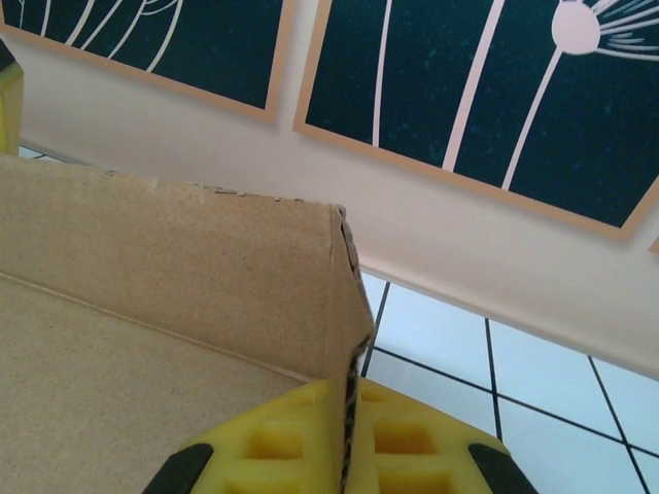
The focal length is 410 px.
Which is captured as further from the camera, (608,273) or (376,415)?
(608,273)

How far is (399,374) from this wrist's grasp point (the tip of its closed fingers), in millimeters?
221

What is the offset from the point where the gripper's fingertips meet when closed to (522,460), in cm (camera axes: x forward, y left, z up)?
(17.0, -12.4, -10.2)

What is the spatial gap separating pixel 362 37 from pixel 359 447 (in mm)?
360

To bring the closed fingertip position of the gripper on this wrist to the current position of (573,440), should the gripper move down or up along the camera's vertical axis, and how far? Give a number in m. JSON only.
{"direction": "down", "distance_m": 0.101}

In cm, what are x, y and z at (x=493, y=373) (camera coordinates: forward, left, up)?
(32.9, -13.4, -9.9)

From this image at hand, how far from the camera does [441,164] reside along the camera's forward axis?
0.379 meters

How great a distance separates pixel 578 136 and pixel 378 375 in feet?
0.853

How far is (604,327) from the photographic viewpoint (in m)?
0.404

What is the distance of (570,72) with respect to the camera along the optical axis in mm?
322

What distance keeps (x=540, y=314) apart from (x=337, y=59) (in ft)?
1.048

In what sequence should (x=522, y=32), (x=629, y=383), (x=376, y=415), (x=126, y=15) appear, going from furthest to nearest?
(x=126, y=15), (x=629, y=383), (x=522, y=32), (x=376, y=415)

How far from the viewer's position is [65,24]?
1.364 feet

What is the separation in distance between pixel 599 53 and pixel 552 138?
0.226 feet

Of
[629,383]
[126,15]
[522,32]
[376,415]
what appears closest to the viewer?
[376,415]

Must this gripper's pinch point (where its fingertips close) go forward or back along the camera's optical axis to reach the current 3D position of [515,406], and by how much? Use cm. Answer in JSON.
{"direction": "forward", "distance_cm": 20.9}

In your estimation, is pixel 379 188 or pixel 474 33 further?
pixel 379 188

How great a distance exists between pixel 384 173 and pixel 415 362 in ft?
0.595

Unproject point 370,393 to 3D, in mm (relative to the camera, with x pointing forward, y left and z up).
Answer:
(82, -8, -29)

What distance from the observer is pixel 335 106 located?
1.250 feet

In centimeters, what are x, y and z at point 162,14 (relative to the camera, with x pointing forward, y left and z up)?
(38.6, 16.0, 22.7)

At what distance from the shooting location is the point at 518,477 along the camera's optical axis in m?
0.055

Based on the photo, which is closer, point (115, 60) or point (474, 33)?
point (474, 33)

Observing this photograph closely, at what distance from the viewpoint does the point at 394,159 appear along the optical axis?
388mm

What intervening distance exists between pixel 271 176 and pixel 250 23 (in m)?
0.143

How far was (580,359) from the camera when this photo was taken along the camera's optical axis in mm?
371

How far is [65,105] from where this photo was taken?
0.456 m
